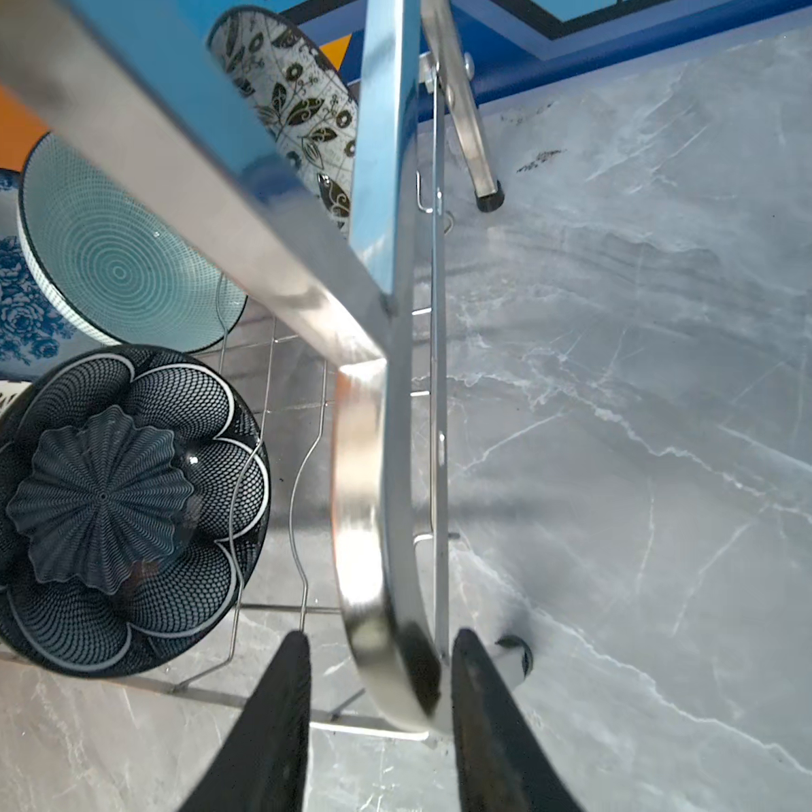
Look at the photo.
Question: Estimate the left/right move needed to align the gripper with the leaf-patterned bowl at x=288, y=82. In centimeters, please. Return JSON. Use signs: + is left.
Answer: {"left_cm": 4.5}

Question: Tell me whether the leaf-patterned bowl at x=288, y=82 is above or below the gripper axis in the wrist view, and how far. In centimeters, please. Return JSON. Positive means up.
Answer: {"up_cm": 11.3}

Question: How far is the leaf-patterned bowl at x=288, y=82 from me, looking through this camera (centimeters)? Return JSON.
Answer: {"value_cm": 20.9}

